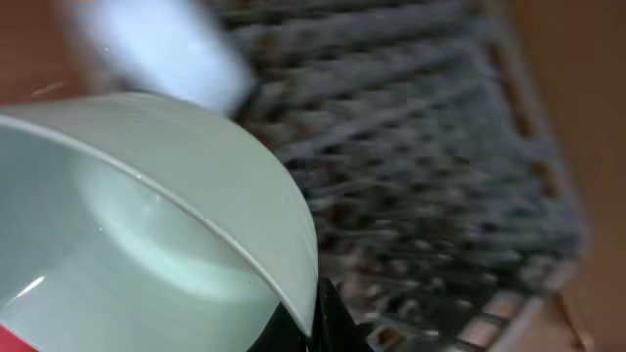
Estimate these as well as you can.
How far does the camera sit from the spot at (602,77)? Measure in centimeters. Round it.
around 40 centimeters

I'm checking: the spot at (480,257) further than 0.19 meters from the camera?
yes

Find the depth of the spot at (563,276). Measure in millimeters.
around 388 millimeters

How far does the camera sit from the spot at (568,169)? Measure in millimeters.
around 454 millimeters

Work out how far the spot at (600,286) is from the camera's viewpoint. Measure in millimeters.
around 484 millimeters

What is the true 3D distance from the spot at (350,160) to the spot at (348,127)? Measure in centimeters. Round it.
around 4 centimeters

